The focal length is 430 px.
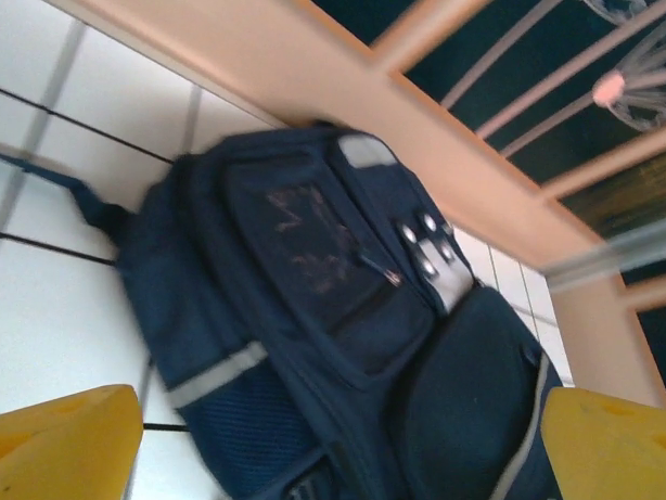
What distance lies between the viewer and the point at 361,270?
0.310 metres

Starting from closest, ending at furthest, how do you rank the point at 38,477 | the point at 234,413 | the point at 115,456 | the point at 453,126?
1. the point at 38,477
2. the point at 115,456
3. the point at 234,413
4. the point at 453,126

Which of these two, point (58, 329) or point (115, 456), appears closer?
point (115, 456)

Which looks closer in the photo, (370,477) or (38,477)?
(38,477)

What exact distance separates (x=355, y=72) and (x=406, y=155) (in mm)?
138

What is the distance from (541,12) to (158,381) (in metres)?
0.446

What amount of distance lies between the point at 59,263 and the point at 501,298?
1.230 ft

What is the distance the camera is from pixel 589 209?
67.5 cm

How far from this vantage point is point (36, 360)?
23.9 cm

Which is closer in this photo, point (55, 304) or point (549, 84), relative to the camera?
point (55, 304)

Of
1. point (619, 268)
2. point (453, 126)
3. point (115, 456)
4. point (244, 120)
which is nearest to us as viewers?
point (115, 456)

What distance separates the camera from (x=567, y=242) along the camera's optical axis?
0.751 metres

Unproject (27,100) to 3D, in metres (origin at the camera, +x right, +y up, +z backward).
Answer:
(-0.208, 0.102, -0.291)

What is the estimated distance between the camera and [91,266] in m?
0.278

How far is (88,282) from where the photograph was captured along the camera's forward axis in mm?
273

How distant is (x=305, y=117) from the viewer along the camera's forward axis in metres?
0.476

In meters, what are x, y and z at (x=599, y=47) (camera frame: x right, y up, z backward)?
(0.266, 0.203, -0.423)

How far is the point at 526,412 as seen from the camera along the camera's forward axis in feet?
1.172

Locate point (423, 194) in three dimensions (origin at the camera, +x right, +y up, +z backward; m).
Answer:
(0.103, 0.063, -0.490)

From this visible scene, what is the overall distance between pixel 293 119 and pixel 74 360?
325 mm

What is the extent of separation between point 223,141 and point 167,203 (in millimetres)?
65

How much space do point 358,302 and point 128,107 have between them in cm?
24.0

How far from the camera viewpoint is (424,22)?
396mm
